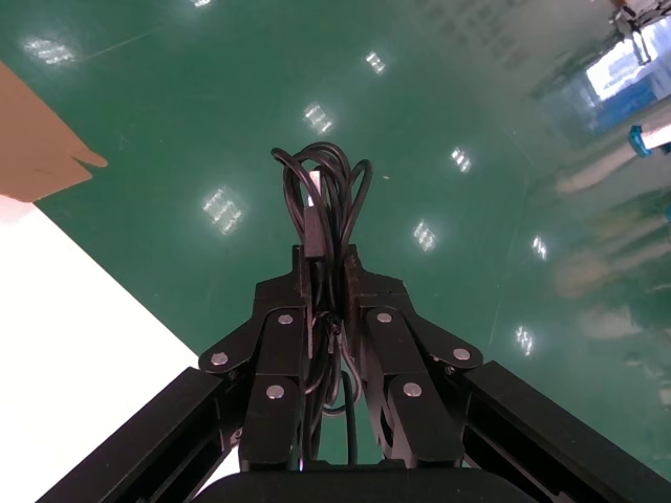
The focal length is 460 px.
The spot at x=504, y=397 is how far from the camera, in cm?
9.1cm
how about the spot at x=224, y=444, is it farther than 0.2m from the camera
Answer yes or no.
no
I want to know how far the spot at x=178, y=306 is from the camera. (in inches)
18.0in
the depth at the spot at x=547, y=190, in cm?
99.4cm
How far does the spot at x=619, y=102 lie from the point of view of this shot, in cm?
137.3cm
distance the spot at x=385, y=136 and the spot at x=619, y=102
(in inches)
37.9in
